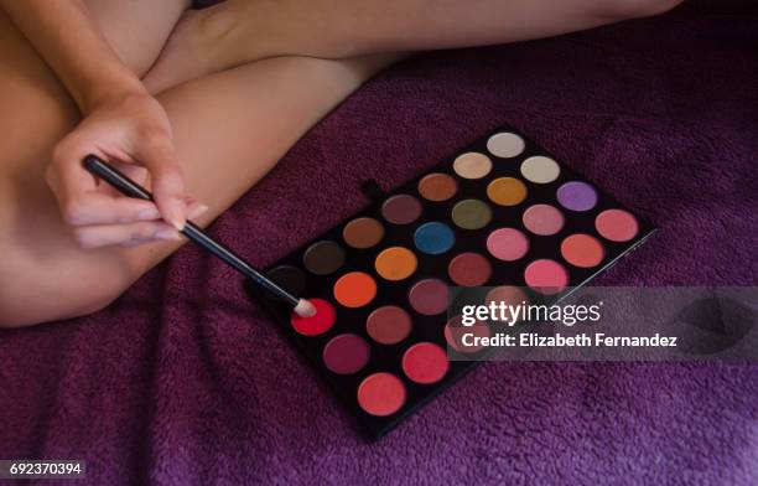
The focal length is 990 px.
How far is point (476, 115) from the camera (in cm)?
71.7
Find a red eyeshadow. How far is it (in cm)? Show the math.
Pixel: (382, 394)
Edges: (358, 398), (404, 389)
Size in pixels = sqrt((404 - 358)**2 + (398 - 389)**2) = 47 px
Real size ~ 2.7 cm
Depth = focal length * real size / size in pixels = 990 * 2.7 / 47 = 56.9 cm
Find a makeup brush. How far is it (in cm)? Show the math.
Pixel: (200, 237)
Edges: (86, 158), (313, 314)
Size in pixels = sqrt((313 - 86)**2 + (314 - 158)**2) = 275 px
Real size ~ 14.6 cm
Depth = focal length * real size / size in pixels = 990 * 14.6 / 275 = 52.6 cm
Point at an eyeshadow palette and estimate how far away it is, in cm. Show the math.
Pixel: (437, 254)
Edges: (304, 351), (590, 184)
Size in pixels = sqrt((590 - 304)**2 + (351 - 184)**2) = 331 px
Real size ~ 21.1 cm
Depth = focal length * real size / size in pixels = 990 * 21.1 / 331 = 63.1 cm
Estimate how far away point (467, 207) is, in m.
0.66
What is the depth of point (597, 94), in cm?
72.1
